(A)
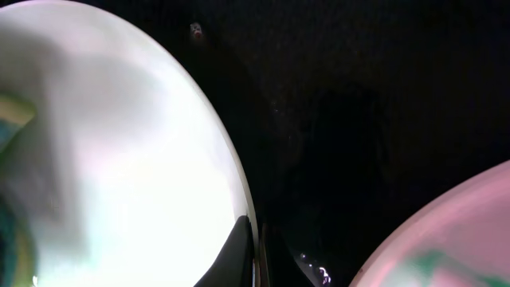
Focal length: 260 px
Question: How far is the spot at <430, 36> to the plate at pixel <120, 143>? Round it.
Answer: Roughly 13 cm

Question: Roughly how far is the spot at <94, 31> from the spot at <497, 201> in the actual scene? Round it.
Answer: Roughly 17 cm

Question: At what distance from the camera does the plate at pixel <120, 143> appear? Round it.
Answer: Roughly 12 cm

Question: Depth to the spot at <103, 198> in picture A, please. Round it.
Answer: Roughly 13 cm

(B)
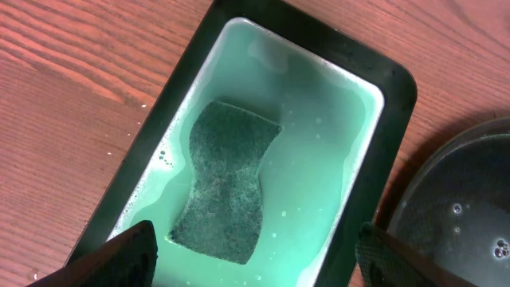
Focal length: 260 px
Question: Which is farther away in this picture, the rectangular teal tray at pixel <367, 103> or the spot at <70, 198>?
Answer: The rectangular teal tray at pixel <367, 103>

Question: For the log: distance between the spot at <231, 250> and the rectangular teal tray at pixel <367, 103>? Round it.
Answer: Roughly 18 cm

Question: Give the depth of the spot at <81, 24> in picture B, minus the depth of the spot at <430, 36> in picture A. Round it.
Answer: 14 cm

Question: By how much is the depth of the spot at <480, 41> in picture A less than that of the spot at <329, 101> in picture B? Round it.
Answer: 16 cm

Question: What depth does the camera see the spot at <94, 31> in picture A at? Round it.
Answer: Roughly 12 cm

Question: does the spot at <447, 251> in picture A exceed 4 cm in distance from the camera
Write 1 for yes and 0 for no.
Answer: 1

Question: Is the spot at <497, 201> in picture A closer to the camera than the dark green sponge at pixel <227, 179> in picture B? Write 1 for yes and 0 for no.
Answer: 1

